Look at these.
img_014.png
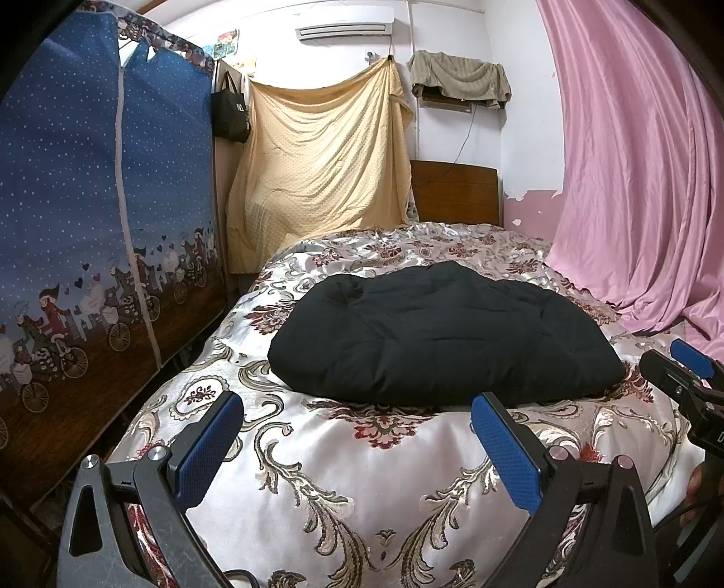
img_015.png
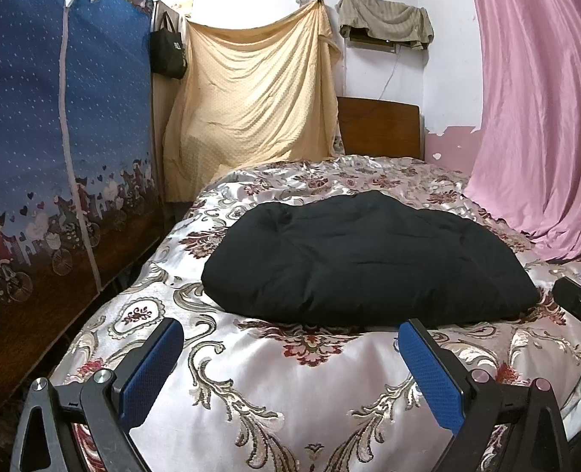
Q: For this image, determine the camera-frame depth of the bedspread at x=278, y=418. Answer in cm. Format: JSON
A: {"value_cm": 14.3}
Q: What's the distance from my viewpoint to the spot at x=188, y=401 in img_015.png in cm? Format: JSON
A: {"value_cm": 14.6}
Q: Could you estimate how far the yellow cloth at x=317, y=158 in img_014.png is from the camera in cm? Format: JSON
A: {"value_cm": 152.2}
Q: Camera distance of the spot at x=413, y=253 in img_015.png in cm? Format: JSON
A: {"value_cm": 31.9}
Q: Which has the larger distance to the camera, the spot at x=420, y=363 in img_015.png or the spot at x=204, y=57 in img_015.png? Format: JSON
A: {"value": "spot at x=204, y=57 in img_015.png"}
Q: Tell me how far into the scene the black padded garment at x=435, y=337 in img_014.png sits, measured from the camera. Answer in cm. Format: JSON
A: {"value_cm": 31.2}
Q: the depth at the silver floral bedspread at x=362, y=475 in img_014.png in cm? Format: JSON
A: {"value_cm": 17.0}
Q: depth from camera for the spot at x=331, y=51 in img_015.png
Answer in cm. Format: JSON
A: {"value_cm": 168.3}
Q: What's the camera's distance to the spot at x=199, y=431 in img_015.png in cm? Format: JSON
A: {"value_cm": 12.7}
